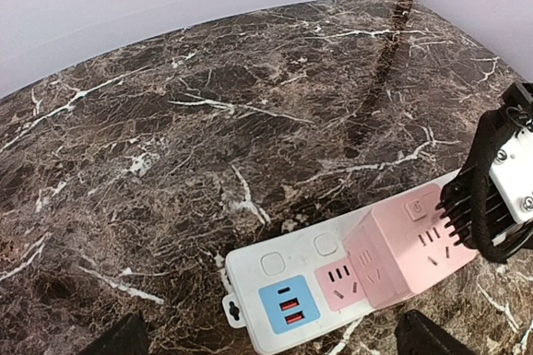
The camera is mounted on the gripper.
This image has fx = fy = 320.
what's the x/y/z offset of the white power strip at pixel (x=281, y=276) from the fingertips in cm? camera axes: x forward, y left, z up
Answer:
(11.9, -0.6, -2.2)
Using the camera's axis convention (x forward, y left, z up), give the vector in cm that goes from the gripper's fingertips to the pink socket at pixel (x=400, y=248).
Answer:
(7.7, -7.4, 0.6)
